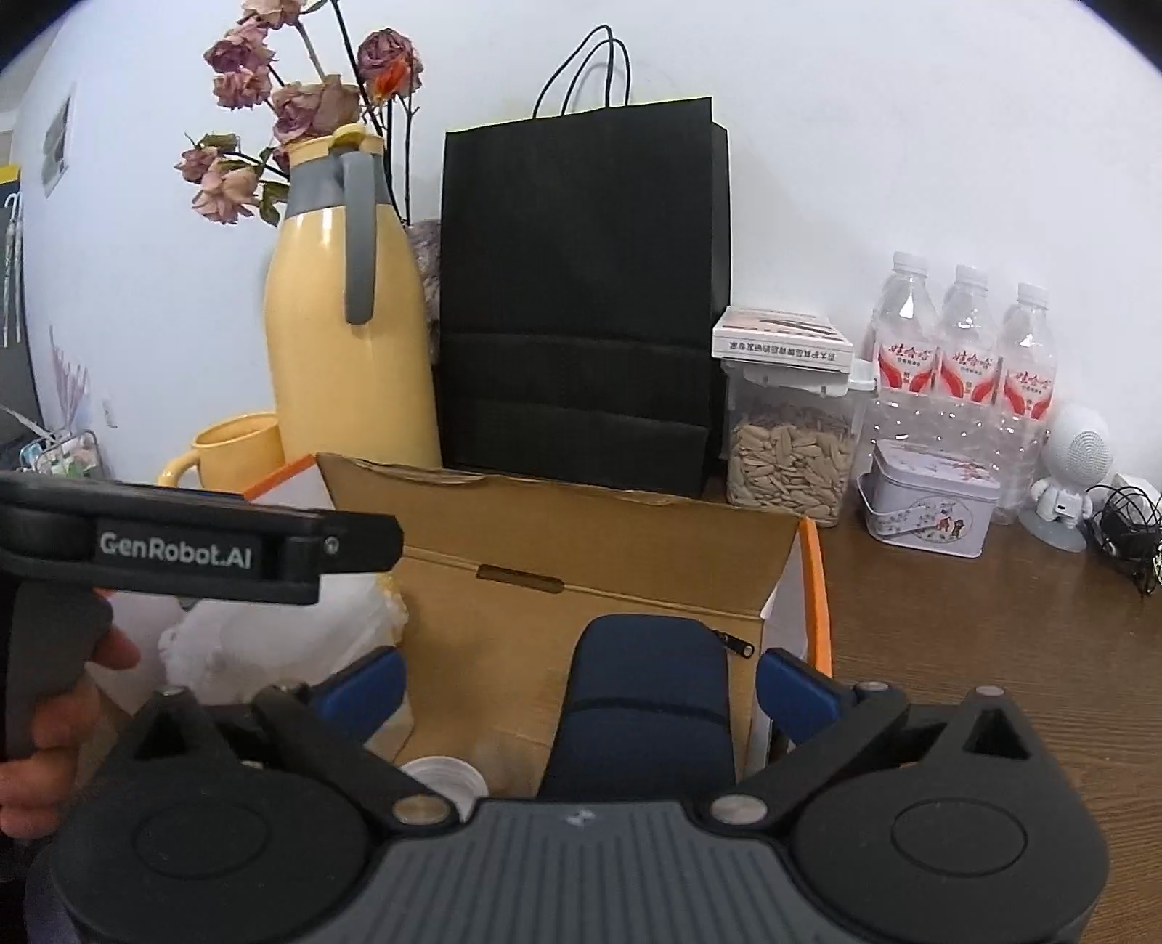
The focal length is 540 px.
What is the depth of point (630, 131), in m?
0.338
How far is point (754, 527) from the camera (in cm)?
27.4
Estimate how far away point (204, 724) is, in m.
0.066
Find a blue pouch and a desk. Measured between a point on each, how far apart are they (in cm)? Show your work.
Blue pouch: pixel (643, 716), depth ≈ 20.1 cm
Desk: pixel (981, 625), depth ≈ 28.2 cm
Offset in the image plane ≈ 24.1 cm
Depth offset = 28.2 − 20.1 = 8.1 cm
Straight-line distance = √(offset in the image plane² + depth offset²) = √(24.1² + 8.1²) = 25.4 cm
